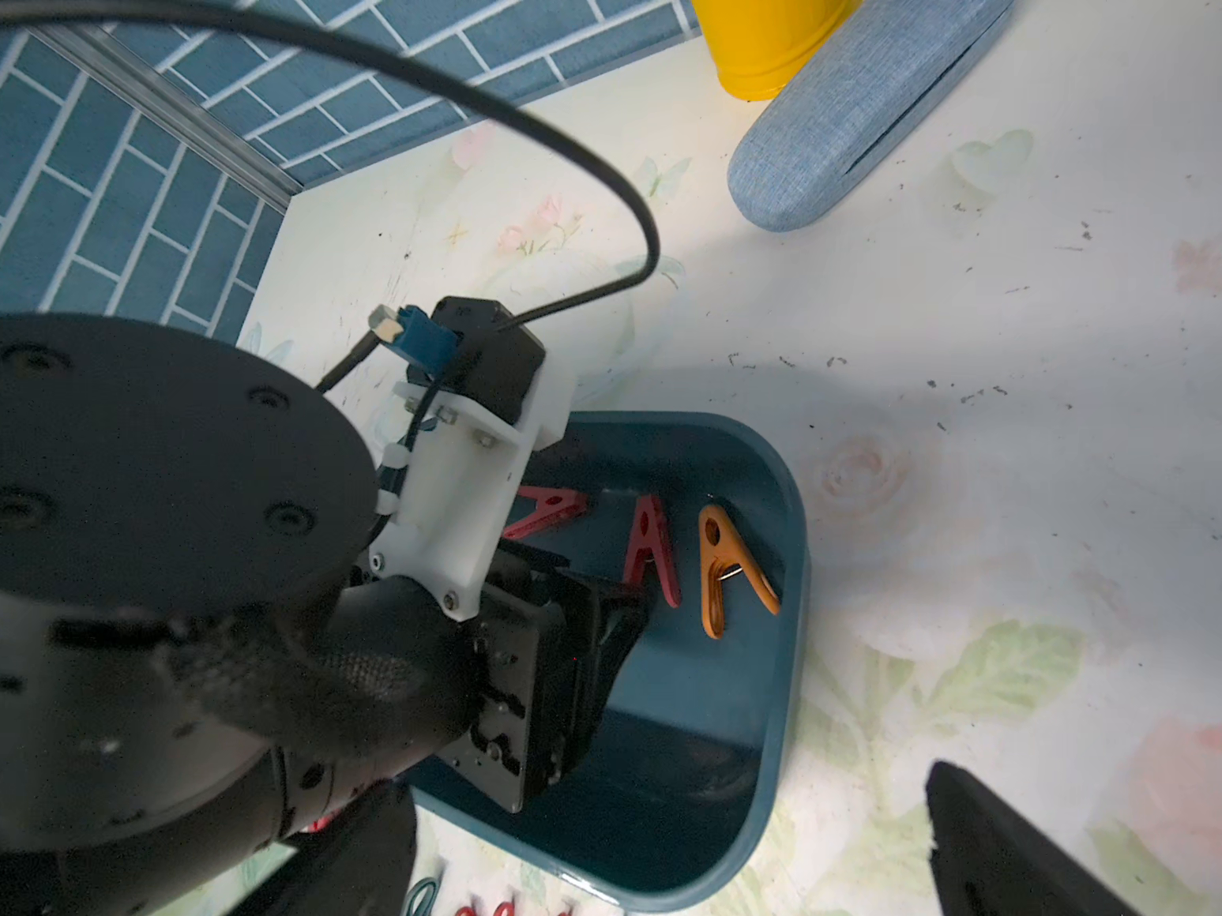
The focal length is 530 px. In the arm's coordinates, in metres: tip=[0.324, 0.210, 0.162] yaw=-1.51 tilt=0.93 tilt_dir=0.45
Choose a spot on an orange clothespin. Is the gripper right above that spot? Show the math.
Orange clothespin: at (723, 550)
Going straight down, the gripper lands at: (785, 760)
Offset right in the image ~ -0.034 m
Offset up in the image ~ 0.079 m
Image right, in the arm's axes = (cos(yaw), sin(yaw)) = (cos(-1.51), sin(-1.51)) = (0.061, -0.998)
Image up, in the arm's axes = (-sin(yaw), cos(yaw)) = (0.998, 0.061)
Move = offset right * image right + offset up * image up = -0.034 * (0.061, -0.998) + 0.079 * (0.998, 0.061) = (0.077, 0.039) m
Target = tip + move = (0.324, 0.210) + (0.077, 0.039) = (0.401, 0.249) m
Distance to move = sqrt(0.077**2 + 0.039**2) = 0.086 m
Lined up (within 0.02 m)? 0.086 >= 0.02, so no
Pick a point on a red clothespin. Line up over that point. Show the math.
Red clothespin: at (650, 524)
Going straight down, the gripper lands at: (785, 760)
Offset right in the image ~ -0.073 m
Offset up in the image ~ 0.097 m
Image right, in the arm's axes = (cos(yaw), sin(yaw)) = (cos(-1.51), sin(-1.51)) = (0.061, -0.998)
Image up, in the arm's axes = (-sin(yaw), cos(yaw)) = (0.998, 0.061)
Move = offset right * image right + offset up * image up = -0.073 * (0.061, -0.998) + 0.097 * (0.998, 0.061) = (0.092, 0.079) m
Target = tip + move = (0.324, 0.210) + (0.092, 0.079) = (0.416, 0.289) m
Distance to move = sqrt(0.092**2 + 0.079**2) = 0.121 m
Lined up before moving (within 0.02 m)? 0.121 >= 0.02, so no
